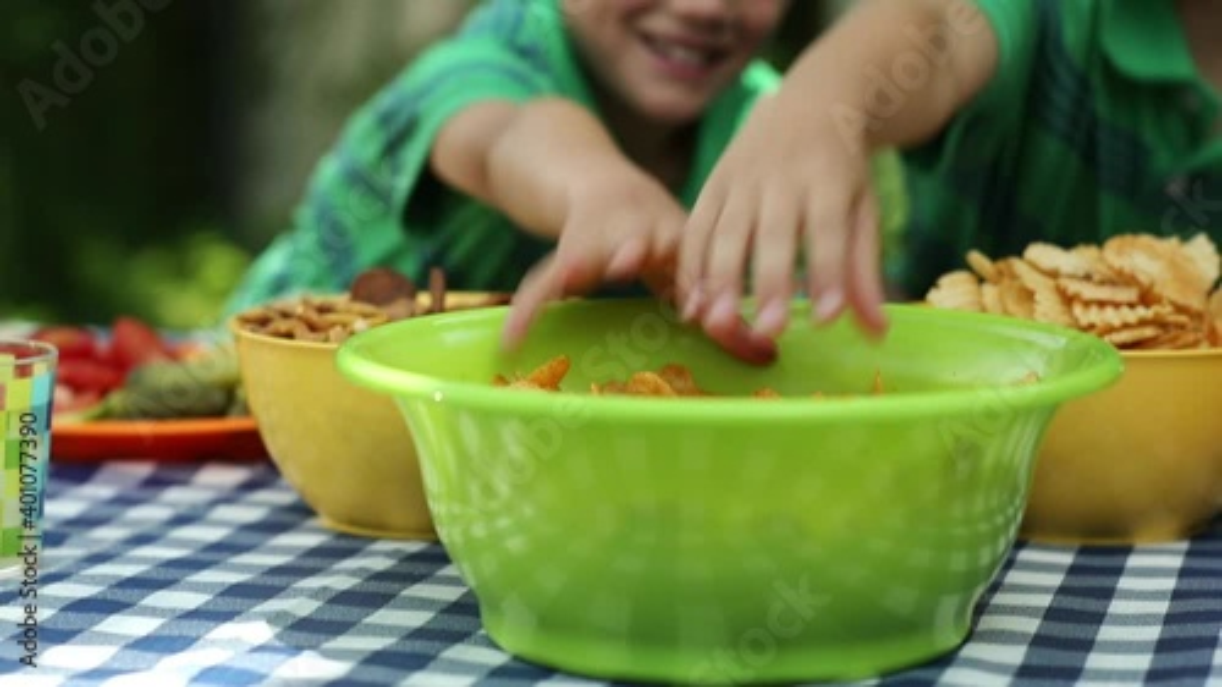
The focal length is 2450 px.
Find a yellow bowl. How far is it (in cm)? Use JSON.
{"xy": [338, 433], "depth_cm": 100.4}
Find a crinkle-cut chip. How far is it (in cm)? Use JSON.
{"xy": [1159, 267], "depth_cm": 100.7}
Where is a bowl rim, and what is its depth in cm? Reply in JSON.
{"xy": [749, 409], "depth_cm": 79.2}
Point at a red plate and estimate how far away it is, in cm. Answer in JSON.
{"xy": [157, 441], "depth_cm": 114.2}
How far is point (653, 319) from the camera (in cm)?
98.1
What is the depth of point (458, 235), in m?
1.49
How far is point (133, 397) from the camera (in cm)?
117.2
